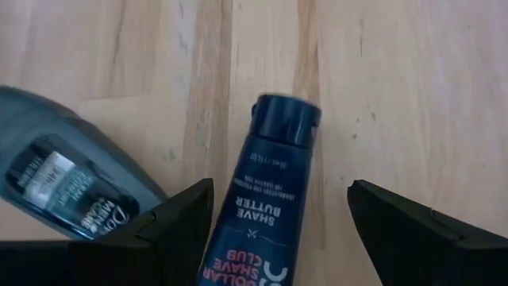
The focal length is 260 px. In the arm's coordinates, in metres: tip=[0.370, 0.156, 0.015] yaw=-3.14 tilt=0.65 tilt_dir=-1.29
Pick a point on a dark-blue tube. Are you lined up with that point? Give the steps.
Dark-blue tube: at (258, 198)
Spot straight below the gripper: (280, 189)
Error right in the image ≈ -0.008 m
Error up in the image ≈ -0.004 m
Image right, in the arm's axes = (cos(yaw), sin(yaw)) = (cos(-3.14), sin(-3.14)) = (-1.000, -0.002)
Image up, in the arm's axes = (-sin(yaw), cos(yaw)) = (0.002, -1.000)
Move = error right × image right + error up × image up = -0.008 × (-1.000, -0.002) + (-0.004) × (0.002, -1.000) = (0.008, 0.004) m
Goal = tip + move = (0.370, 0.156) + (0.008, 0.004) = (0.378, 0.160) m
Length of the move = √(0.008² + 0.004²) = 0.009 m
Lined up (within 0.02 m)? 0.009 < 0.02, so yes
